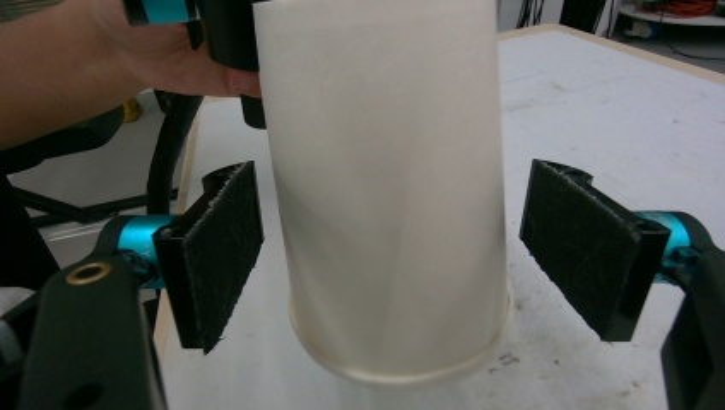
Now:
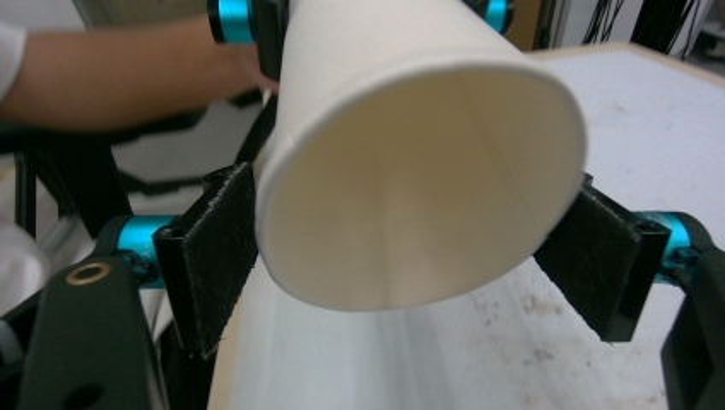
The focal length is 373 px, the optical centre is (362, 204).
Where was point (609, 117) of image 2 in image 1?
[549, 95]
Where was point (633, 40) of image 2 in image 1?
[562, 22]
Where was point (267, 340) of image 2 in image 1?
[197, 385]
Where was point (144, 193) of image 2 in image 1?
[79, 223]
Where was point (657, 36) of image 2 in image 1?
[583, 18]
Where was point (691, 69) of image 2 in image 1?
[618, 44]
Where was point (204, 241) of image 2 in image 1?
on the gripper
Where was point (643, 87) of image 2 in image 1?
[577, 65]
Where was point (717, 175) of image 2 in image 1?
[654, 145]
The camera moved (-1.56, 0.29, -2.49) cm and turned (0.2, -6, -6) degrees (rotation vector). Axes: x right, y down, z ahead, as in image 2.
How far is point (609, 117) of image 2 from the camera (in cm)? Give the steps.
Same point in image 1: (549, 95)
Lens distortion: small
Corrected for the turn = (549, 95) rotated by (-0.2, 6, 6) degrees = (612, 113)
Parallax in y = 113 - 117 = -4 px, too small to triangulate
Estimated depth ~ 38.0 cm
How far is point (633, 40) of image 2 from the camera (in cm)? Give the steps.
Same point in image 1: (562, 22)
Lens distortion: small
Corrected for the turn = (562, 22) rotated by (-0.2, 6, 6) degrees = (635, 37)
Parallax in y = 37 - 40 = -3 px, too small to triangulate
Estimated depth ~ 121.4 cm
